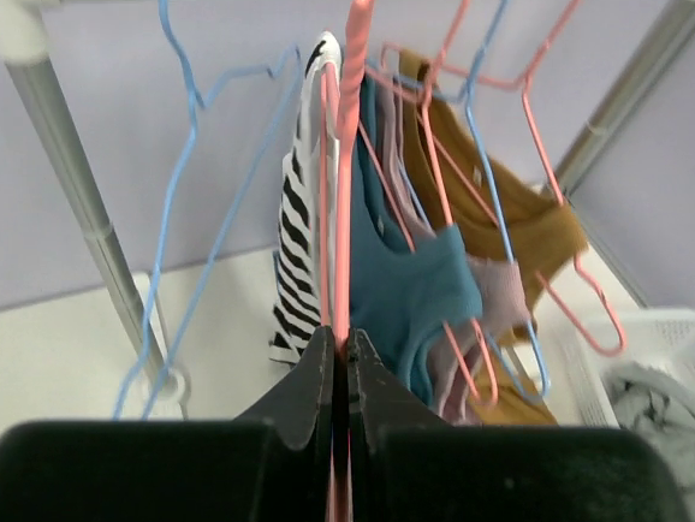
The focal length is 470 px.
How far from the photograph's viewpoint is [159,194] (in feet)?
1.961

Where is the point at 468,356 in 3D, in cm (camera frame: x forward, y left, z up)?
(38.7, -10.1, -8.0)

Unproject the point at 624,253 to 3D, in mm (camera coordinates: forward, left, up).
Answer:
(906, -543, 15)

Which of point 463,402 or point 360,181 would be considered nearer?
point 463,402

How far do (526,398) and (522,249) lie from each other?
1.124 feet

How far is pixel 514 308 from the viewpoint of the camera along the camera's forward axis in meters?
0.328

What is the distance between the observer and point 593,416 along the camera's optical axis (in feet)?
2.096

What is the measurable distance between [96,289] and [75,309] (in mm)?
41

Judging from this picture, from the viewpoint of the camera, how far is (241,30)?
0.466 meters

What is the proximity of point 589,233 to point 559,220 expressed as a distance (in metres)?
0.628

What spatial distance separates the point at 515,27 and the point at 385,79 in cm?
26.2

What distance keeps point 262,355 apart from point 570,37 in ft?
2.051

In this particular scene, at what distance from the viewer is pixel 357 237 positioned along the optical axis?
0.538m

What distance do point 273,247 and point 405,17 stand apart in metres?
0.403

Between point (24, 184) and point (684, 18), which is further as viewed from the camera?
point (24, 184)

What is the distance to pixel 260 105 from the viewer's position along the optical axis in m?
0.548

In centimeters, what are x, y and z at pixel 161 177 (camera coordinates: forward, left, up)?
(57.8, 22.8, 10.2)

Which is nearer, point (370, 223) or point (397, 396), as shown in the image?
point (397, 396)

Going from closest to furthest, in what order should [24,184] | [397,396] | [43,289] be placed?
[397,396], [24,184], [43,289]

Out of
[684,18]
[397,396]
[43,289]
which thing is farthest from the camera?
[43,289]

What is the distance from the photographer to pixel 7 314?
25.94 inches

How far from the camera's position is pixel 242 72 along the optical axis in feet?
1.652

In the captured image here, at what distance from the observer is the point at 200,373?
646 millimetres
